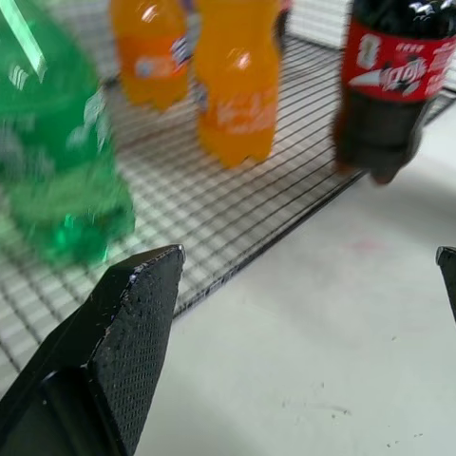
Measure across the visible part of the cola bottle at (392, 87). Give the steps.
True size ~ 5.1 cm
Edge pixels: (341, 78), (436, 95)
Apparent size = sqrt((436 - 341)**2 + (95 - 78)**2) = 97 px
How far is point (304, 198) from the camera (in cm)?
27.2
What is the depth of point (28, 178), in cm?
16.7
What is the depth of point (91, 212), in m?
0.197
